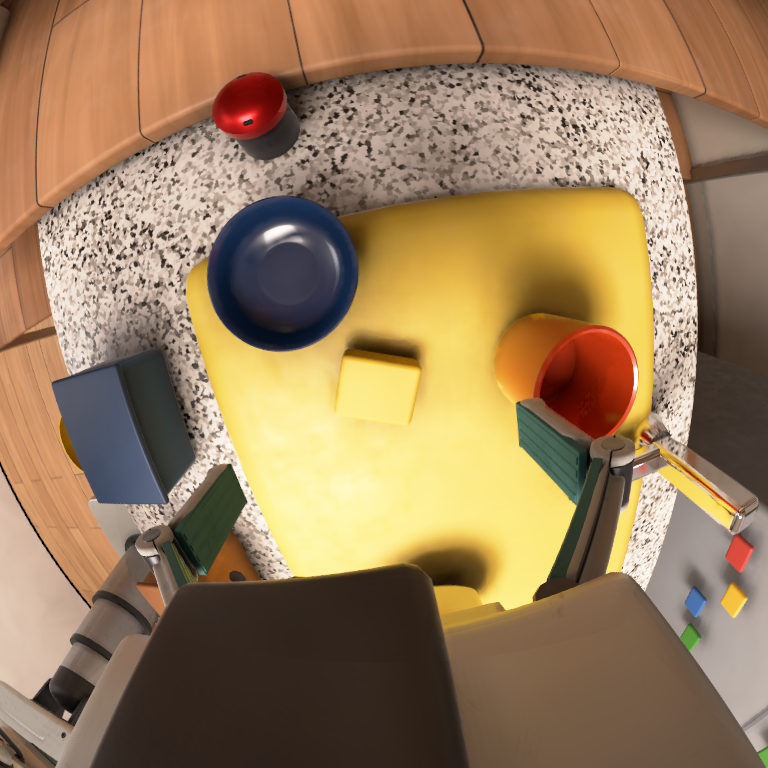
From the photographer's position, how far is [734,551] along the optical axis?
33.2cm

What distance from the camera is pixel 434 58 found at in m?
0.19

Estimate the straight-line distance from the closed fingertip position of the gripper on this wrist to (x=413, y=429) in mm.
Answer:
112

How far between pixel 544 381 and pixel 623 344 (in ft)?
0.29

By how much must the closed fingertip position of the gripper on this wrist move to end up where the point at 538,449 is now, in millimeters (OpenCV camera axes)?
(72, -7, -26)

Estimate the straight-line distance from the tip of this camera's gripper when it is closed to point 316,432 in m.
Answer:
0.12

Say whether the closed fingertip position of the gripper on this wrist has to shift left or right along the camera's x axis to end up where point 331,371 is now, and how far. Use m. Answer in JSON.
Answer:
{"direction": "left", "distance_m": 0.034}

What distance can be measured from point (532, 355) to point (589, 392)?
0.08 meters

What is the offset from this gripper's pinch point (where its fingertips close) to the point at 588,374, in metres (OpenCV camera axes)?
(0.161, -0.043, 0.072)

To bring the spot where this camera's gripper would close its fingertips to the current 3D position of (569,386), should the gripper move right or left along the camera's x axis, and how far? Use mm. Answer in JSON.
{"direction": "right", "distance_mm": 155}

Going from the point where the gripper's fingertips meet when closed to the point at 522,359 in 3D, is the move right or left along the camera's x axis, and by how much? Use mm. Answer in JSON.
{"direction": "right", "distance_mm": 90}

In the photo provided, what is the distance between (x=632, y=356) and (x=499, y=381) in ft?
0.33

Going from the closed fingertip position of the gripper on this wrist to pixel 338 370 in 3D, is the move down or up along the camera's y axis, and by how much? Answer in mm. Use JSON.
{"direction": "up", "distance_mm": 46}

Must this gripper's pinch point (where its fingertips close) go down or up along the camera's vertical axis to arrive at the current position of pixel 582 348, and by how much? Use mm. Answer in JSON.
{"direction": "up", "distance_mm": 63}

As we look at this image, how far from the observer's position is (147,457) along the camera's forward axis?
0.760 feet

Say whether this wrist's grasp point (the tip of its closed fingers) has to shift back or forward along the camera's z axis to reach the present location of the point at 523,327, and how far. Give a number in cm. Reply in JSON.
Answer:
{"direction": "forward", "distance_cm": 6.2}

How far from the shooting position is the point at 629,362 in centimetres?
18.7

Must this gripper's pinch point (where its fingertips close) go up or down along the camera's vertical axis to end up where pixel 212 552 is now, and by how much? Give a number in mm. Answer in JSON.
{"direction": "down", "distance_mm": 36}

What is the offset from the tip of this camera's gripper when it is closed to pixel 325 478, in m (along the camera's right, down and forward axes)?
(-0.044, 0.044, 0.120)

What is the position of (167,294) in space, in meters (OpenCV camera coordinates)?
(-0.191, -0.079, 0.267)
